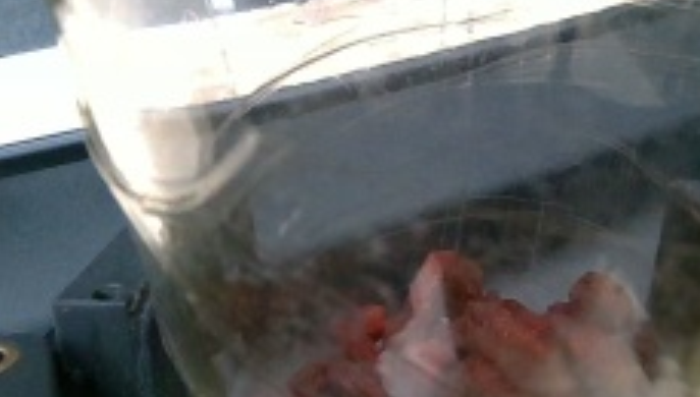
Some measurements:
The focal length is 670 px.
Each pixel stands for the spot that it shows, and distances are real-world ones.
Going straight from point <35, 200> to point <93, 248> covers 3.1 centimeters.
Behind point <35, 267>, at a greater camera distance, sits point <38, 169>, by 2.9 centimeters.
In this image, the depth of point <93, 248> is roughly 18.8 centimeters.
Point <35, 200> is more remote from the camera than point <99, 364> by 13.1 centimeters.
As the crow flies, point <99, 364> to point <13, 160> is 16.2 centimeters.
